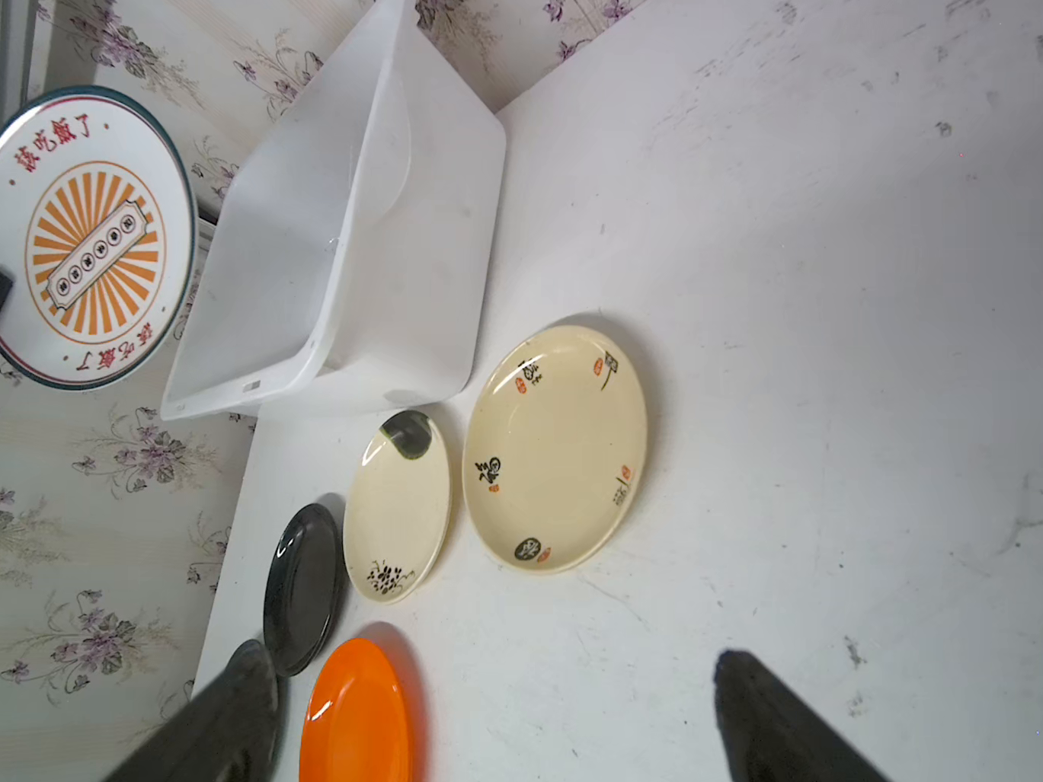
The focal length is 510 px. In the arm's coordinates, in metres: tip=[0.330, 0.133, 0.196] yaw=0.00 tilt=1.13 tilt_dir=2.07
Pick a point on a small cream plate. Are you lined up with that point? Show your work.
Small cream plate: at (558, 421)
Spot straight below the gripper: (806, 658)
Offset right in the picture: about -0.120 m
Offset up in the picture: about 0.135 m
Picture right, in the arm's axes = (cos(yaw), sin(yaw)) = (cos(0.00), sin(0.00)) = (1.000, 0.000)
Picture up, in the arm's axes = (-sin(yaw), cos(yaw)) = (0.000, 1.000)
Move = offset right * picture right + offset up * picture up = -0.120 * (1.000, 0.000) + 0.135 * (0.000, 1.000) = (-0.120, 0.135) m
Goal = tip + move = (0.330, 0.133) + (-0.120, 0.135) = (0.210, 0.268) m
Distance to move = sqrt((-0.120)^2 + 0.135^2) = 0.181 m
Lined up (within 0.02 m)? 0.181 >= 0.02, so no
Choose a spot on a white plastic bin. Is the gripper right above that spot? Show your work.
White plastic bin: at (335, 314)
Spot straight below the gripper: (806, 658)
Offset right in the picture: about -0.176 m
Offset up in the picture: about 0.178 m
Picture right, in the arm's axes = (cos(yaw), sin(yaw)) = (cos(0.00), sin(0.00)) = (1.000, 0.000)
Picture up, in the arm's axes = (-sin(yaw), cos(yaw)) = (0.000, 1.000)
Move = offset right * picture right + offset up * picture up = -0.176 * (1.000, 0.000) + 0.178 * (0.000, 1.000) = (-0.176, 0.178) m
Goal = tip + move = (0.330, 0.133) + (-0.176, 0.178) = (0.154, 0.311) m
Distance to move = sqrt((-0.176)^2 + 0.178^2) = 0.250 m
Lined up (within 0.02 m)? 0.250 >= 0.02, so no
